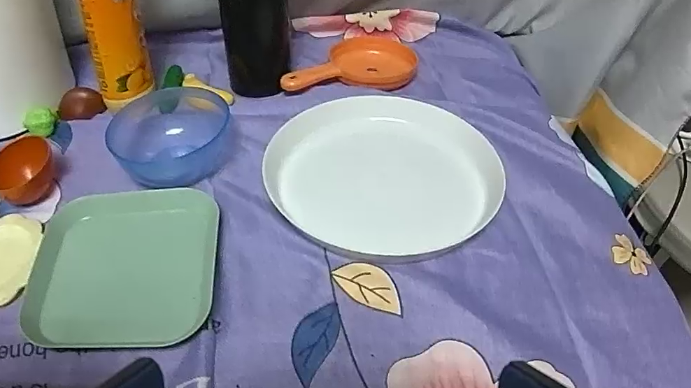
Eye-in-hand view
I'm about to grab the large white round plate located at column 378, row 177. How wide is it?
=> Approximately 7.4 inches.
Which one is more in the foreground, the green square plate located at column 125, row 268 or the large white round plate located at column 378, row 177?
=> The nearer one is the green square plate.
